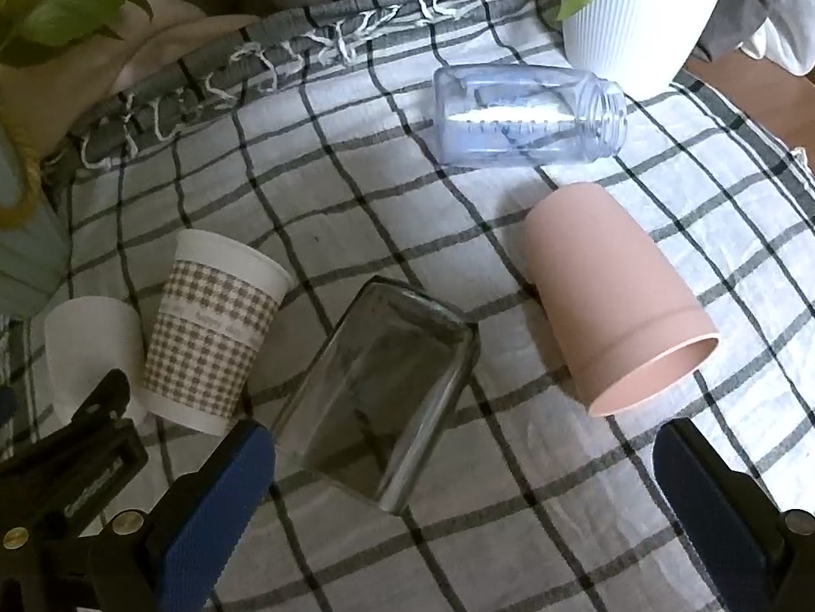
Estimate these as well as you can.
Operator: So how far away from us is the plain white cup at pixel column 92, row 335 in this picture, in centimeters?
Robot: 19.8 cm
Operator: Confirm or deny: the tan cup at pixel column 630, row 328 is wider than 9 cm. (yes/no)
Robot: no
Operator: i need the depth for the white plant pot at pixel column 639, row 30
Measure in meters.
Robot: 0.303 m
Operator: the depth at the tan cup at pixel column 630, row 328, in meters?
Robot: 0.188 m
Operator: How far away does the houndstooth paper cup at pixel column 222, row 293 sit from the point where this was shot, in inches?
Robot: 8.1 in
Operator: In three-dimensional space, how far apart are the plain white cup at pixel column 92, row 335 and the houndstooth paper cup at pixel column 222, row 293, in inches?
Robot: 3.7 in
